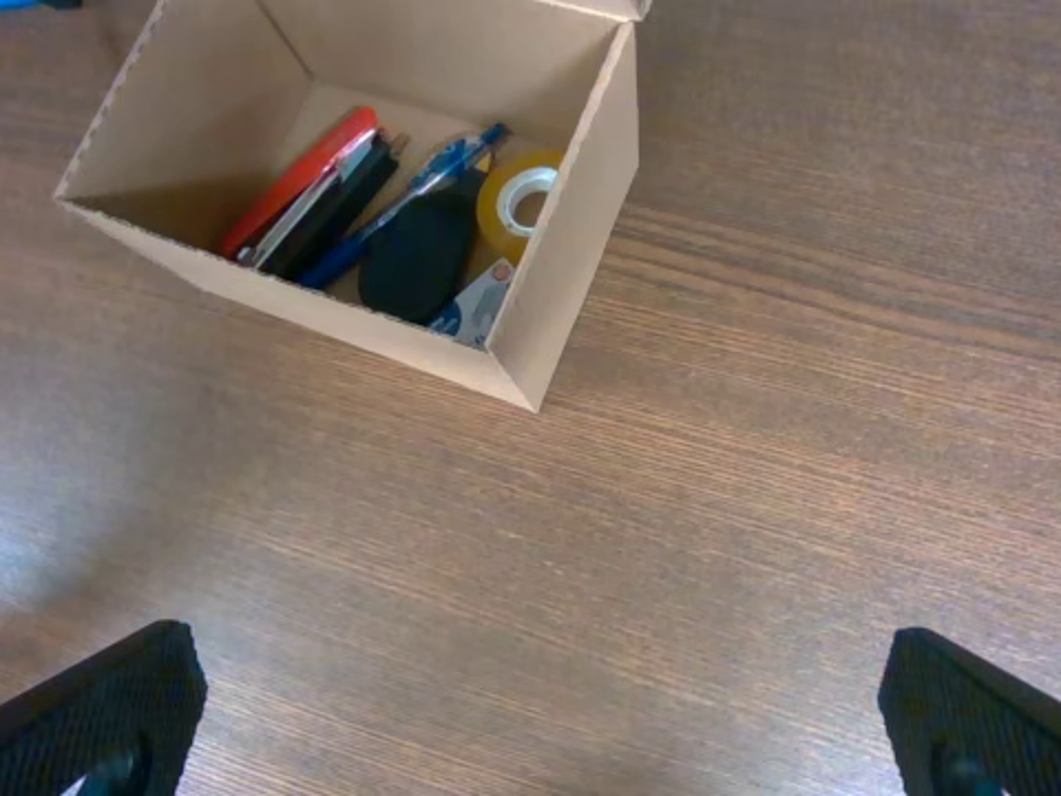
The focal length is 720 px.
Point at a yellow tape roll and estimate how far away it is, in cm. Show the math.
Position in the image: (522, 177)
Edge pixels: (492, 243), (532, 152)
Span in pixels = sqrt((532 - 492)^2 + (243 - 152)^2) = 99 px
Actual span ≈ 4.9 cm
Distance from the camera = focal length * actual span / span in pixels = 720 * 4.9 / 99 = 35.6 cm
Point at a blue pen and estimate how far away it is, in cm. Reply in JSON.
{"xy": [465, 153], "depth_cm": 35.6}
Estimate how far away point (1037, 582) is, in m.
0.290
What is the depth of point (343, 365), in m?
0.355
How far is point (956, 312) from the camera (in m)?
0.317
